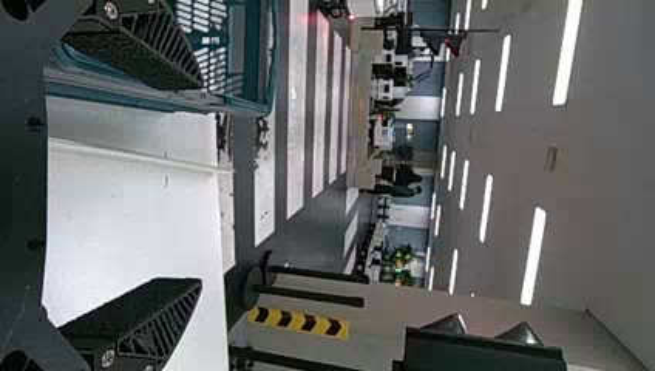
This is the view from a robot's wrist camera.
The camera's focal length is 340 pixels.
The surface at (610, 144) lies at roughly 2.62 m from the camera.
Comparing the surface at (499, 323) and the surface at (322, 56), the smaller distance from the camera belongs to the surface at (499, 323).
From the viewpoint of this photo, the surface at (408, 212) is 11.85 m away.
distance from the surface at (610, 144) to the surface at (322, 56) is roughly 3.07 m
